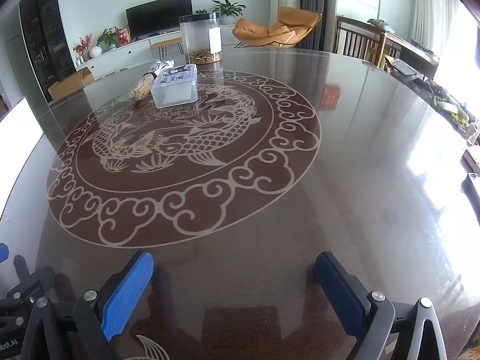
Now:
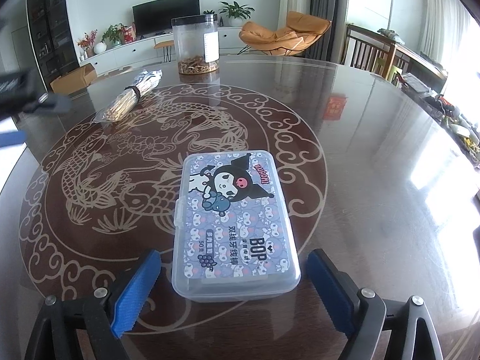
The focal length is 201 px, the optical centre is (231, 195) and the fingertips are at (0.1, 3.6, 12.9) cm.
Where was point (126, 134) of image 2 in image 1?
[151, 108]
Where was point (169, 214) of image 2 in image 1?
[201, 152]
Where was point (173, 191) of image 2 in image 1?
[201, 139]
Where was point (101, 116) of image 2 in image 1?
[123, 97]
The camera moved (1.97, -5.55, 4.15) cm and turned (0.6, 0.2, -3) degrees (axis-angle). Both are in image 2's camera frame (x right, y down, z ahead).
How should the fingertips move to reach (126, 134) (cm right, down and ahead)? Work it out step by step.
Match in image 1: (151, 108)
Lens distortion: too large to triangulate
Depth ≈ 22.0 cm
Right of the camera ≈ -13.3 cm
Down from the camera ≈ -7.8 cm
Offset = (right, down, depth) - fingertips = (-13.3, -7.8, 22.0) - (0.1, 3.6, 12.9) = (-13.4, -11.4, 9.1) cm
Is that point where the fingertips would close? no
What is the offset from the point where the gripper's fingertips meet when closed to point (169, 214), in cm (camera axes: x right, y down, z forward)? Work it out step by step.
Match in image 1: (201, 152)
Lens distortion: small
Without the rotation = (201, 152) rotated by (-0.6, -0.2, 3) degrees = (203, 153)
Parallax in y = 153 - 214 = -61 px
Pixels from centre = 153 - 195 = -42 px
Depth = (focal length × move down - pixels from centre × move ahead) / parallax = (201 × (-5.55) - (-42) × 4.15) / (-61) = (-1115.55 - (-174.3)) / (-61) = -941.25 / (-61) = 15.4 cm
Right of the camera ≈ -5.0 cm
Down from the camera ≈ 1.5 cm
Offset = (right, down, depth) - fingertips = (-5.0, 1.5, 15.4) - (0.1, 3.6, 12.9) = (-5.1, -2.1, 2.5) cm
Is that point where the fingertips would close? no
